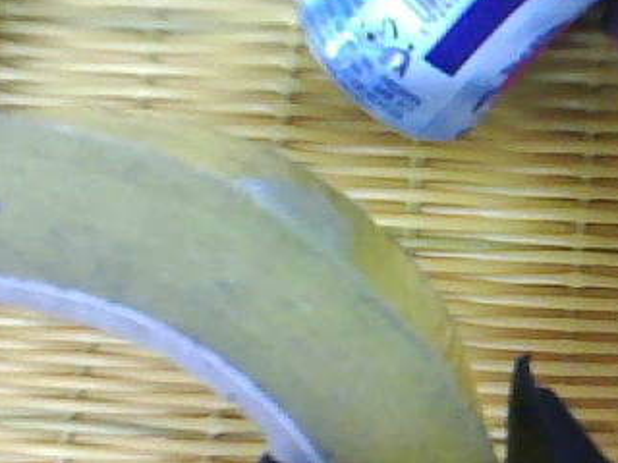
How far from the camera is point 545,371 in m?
0.222

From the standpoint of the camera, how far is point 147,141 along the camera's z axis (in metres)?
0.089

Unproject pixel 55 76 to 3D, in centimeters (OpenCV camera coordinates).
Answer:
(-6.1, -3.8, 23.9)

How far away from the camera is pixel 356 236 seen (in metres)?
0.101

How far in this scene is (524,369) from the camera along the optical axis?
0.153 metres

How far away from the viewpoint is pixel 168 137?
0.309ft

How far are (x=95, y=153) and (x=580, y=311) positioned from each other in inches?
6.33

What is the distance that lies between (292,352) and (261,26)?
160 mm

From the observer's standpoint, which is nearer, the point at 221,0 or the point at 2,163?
the point at 2,163

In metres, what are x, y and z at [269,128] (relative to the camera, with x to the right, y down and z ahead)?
(-0.009, -0.025, 0.231)

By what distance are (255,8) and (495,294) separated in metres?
0.090

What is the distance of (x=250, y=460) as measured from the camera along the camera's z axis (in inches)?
9.03

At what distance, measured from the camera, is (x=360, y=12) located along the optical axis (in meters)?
0.186

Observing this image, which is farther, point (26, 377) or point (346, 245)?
point (26, 377)

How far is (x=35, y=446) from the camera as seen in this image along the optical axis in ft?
0.772

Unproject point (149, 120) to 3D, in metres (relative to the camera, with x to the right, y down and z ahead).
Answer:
(-0.016, -0.011, 0.100)

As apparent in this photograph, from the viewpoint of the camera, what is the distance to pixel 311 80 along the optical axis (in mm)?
231

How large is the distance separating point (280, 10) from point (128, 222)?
0.156 metres

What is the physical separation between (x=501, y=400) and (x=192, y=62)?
0.110 meters

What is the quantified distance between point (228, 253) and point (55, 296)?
0.016 meters
